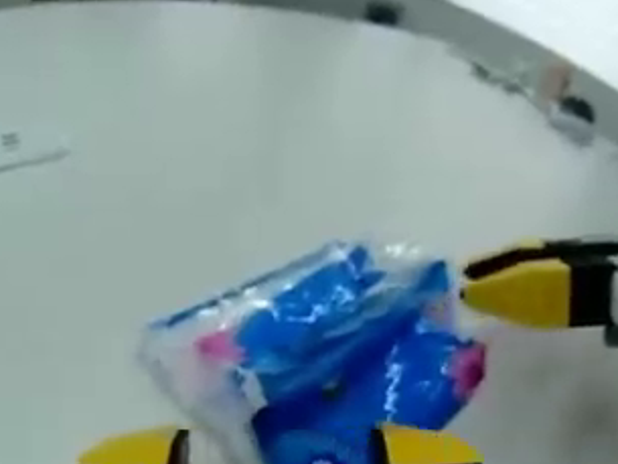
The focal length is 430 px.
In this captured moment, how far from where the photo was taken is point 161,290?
19.2 cm

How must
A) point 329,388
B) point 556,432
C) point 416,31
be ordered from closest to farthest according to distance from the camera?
point 329,388
point 556,432
point 416,31

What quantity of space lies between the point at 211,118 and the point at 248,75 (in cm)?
14.5

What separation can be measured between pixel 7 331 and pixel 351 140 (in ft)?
1.068

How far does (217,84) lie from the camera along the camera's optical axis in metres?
0.424

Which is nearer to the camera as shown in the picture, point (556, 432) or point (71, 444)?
point (71, 444)

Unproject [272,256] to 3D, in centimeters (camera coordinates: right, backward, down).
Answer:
(-2.0, -23.5, 1.3)

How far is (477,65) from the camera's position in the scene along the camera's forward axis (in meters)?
1.159

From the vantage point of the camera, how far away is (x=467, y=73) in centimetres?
100.3

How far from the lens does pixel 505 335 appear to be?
0.240 m

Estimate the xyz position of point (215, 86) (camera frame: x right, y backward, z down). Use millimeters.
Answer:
(-93, -419, -151)

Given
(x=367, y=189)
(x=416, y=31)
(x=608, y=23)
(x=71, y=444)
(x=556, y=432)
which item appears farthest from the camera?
(x=416, y=31)

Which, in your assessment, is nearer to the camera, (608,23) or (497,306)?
(497,306)

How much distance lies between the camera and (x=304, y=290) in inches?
8.18

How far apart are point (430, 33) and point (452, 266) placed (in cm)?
220.0

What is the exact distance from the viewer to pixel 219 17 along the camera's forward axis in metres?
0.738

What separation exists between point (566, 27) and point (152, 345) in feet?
7.203

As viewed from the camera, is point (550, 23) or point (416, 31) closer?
point (550, 23)

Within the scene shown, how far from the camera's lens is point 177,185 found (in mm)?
263

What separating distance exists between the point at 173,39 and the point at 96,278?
46.2 cm

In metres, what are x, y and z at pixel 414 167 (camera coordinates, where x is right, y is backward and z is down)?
(0.099, -0.391, -0.060)

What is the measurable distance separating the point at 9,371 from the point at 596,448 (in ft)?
0.979

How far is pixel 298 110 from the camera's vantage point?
42.4 centimetres
